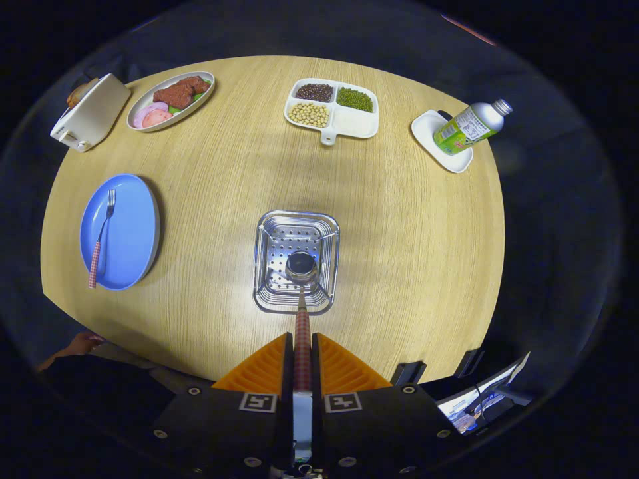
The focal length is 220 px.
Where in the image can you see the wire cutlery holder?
(296, 261)

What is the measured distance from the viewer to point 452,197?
0.329 meters

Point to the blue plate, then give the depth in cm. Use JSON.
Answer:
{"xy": [128, 233], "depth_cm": 25.0}

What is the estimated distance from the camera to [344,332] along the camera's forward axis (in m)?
0.289

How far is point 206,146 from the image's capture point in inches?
11.12

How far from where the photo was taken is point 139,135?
263mm

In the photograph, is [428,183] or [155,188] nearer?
[155,188]

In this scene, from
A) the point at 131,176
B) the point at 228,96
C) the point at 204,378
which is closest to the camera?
the point at 131,176

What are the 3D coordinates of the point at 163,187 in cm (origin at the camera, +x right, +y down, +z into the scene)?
(-24.2, -9.7, 27.0)

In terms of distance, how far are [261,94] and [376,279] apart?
1.349 feet

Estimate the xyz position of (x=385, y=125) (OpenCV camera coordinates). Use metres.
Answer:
(0.117, -0.227, 0.318)

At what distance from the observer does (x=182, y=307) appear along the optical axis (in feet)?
0.865

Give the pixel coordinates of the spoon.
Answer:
(301, 293)

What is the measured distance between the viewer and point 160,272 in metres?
0.262

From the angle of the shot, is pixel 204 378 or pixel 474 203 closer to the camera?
pixel 204 378

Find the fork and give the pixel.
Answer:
[94, 265]

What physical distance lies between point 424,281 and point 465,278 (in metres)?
0.100

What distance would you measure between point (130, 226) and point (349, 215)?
0.347m

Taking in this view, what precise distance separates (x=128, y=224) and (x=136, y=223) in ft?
0.068

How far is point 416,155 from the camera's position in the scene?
322 mm

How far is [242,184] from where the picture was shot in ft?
0.937
